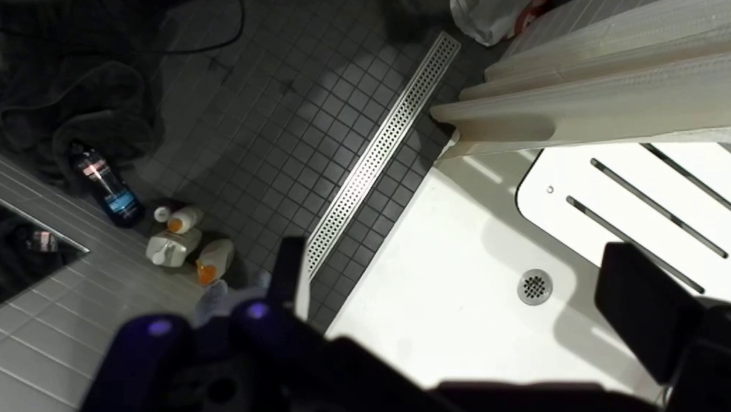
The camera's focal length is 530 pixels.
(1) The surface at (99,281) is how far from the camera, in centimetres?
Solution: 103 centimetres.
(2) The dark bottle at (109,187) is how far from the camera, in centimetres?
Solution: 136 centimetres.
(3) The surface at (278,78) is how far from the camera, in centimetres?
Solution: 146 centimetres.
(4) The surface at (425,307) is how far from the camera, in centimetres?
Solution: 162 centimetres.
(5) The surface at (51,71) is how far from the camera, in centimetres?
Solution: 130 centimetres.
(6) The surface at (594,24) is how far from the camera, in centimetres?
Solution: 101 centimetres.
